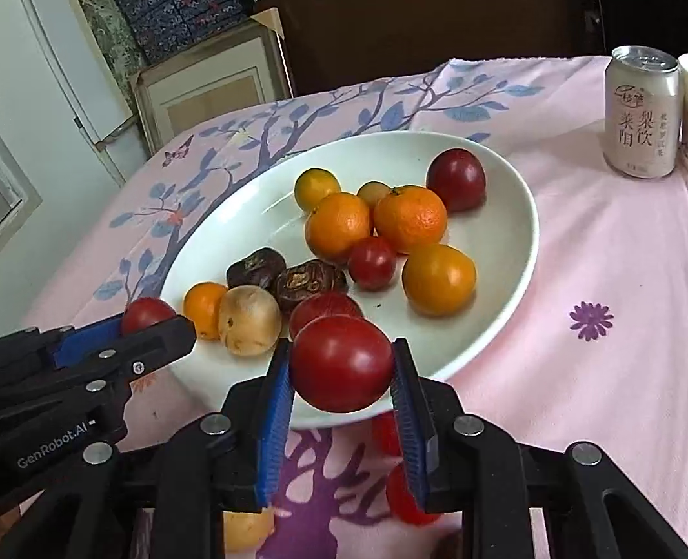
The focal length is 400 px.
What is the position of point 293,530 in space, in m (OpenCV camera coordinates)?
(-0.024, 0.123, 0.165)

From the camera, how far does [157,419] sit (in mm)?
234

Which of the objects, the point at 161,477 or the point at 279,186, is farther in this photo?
the point at 279,186

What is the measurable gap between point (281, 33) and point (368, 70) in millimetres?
272

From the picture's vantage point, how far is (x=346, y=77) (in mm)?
1020

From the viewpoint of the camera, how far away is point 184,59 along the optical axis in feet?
3.523

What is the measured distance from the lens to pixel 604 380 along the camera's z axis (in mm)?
162

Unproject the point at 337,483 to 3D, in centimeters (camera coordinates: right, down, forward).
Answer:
(-0.3, 10.0, 17.7)

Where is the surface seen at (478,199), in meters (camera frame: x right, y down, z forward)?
(0.088, -0.051, 0.245)

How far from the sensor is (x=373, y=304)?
0.767 feet

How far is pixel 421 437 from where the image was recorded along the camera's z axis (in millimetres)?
77

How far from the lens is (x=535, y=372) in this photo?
0.594 feet

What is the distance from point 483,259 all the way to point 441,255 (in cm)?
4.2

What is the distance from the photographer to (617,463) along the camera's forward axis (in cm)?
13.4

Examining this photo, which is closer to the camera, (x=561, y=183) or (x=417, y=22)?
(x=561, y=183)

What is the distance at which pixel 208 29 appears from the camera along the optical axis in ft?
3.614

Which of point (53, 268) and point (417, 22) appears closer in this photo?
point (417, 22)

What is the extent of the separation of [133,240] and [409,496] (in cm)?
39.9

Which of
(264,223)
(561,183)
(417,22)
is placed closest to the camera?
(561,183)

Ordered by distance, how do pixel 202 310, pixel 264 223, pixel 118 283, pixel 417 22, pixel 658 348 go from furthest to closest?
pixel 417 22, pixel 118 283, pixel 264 223, pixel 202 310, pixel 658 348

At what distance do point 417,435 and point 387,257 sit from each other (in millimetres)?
155

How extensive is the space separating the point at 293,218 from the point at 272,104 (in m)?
0.311

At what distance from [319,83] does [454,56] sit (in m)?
0.399
